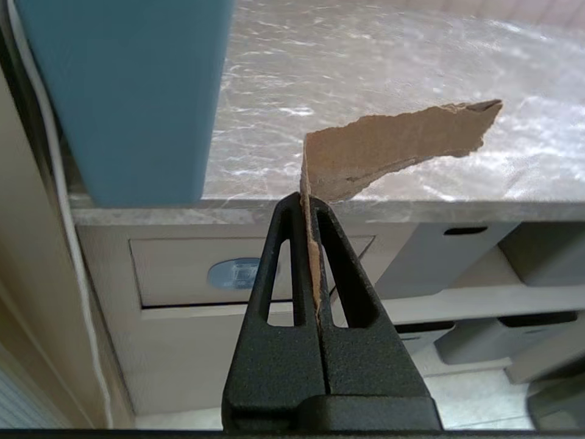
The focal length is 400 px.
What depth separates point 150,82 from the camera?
0.24m

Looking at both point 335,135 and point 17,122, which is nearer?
point 335,135

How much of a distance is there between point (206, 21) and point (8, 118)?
5.17 inches

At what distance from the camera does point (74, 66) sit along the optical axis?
0.709ft

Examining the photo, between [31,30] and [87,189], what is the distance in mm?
136

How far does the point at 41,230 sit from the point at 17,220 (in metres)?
0.02

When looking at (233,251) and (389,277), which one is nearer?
(233,251)

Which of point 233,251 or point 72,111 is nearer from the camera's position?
point 72,111

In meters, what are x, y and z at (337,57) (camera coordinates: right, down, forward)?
(0.062, -0.232, 0.581)

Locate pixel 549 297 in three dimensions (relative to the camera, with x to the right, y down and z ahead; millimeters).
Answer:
(592, 181, 957)

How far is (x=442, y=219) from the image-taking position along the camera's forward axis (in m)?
0.46

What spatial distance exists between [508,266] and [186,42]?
983 millimetres

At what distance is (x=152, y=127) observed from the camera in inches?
10.46

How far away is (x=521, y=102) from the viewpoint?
60.6 cm

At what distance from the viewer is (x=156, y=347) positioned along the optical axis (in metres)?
0.67

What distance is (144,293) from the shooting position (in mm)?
550

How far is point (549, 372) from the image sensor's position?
3.966 ft
